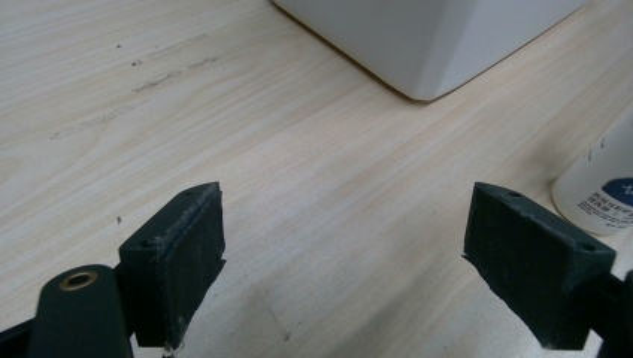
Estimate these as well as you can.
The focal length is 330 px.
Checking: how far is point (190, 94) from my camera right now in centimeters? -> 18.1 cm.
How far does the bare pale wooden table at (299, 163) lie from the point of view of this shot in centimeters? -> 15.6 cm.
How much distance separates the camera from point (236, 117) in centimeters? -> 17.3 cm.
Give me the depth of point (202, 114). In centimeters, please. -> 17.3 cm.
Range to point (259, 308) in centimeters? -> 11.8 cm.
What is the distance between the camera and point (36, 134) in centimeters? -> 16.2 cm.
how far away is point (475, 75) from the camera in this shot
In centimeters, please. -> 18.8 cm.
